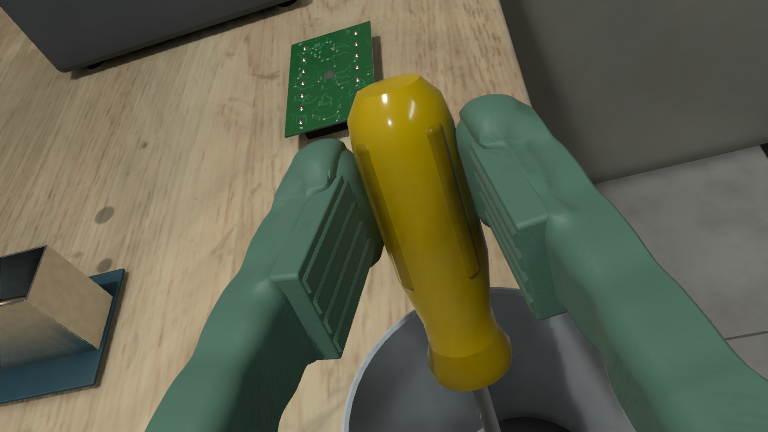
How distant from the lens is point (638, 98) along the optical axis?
115.8cm

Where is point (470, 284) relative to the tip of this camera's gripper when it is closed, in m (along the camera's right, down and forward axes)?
(0.011, 0.023, -0.004)

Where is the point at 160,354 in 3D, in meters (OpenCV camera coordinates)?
(-0.112, 0.069, 0.311)

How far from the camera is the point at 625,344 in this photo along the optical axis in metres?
0.074

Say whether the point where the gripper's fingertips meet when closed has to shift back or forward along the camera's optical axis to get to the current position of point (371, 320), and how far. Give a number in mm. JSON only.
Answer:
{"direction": "forward", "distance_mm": 150}

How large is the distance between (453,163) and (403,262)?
24 mm

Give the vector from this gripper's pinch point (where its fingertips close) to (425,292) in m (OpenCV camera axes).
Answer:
(0.001, 0.025, -0.004)

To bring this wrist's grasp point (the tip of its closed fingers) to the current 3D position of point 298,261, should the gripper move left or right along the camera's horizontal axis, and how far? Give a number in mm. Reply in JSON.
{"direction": "left", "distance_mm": 22}

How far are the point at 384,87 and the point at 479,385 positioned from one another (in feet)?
0.231

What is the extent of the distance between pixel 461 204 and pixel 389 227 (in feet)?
0.050

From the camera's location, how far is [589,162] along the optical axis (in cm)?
128.6

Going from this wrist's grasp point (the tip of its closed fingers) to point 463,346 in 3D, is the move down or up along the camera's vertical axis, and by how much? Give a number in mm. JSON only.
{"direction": "down", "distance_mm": 38}

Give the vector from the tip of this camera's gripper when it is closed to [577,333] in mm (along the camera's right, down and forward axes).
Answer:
(45, 40, 34)

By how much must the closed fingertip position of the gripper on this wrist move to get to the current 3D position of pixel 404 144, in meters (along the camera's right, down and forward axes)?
(-0.004, -0.005, -0.018)

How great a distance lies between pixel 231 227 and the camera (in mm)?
351

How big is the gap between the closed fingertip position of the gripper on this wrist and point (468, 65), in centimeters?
25.5

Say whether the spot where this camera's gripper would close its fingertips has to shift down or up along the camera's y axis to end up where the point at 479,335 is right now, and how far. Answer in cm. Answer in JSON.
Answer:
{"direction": "down", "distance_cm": 3.5}

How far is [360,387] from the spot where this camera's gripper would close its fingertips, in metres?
0.069

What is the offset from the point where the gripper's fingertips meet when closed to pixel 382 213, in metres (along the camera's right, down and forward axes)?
(-0.008, 0.008, -0.009)

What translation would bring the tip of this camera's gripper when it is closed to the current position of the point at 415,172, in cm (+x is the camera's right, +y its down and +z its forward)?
(-0.1, 0.0, -1.6)
